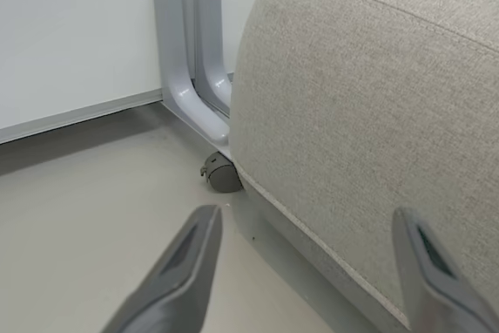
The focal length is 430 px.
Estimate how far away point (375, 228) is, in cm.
33.8
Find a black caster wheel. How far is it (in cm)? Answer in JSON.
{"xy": [218, 171], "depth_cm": 60.6}
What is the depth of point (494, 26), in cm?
27.1
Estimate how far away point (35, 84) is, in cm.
53.8
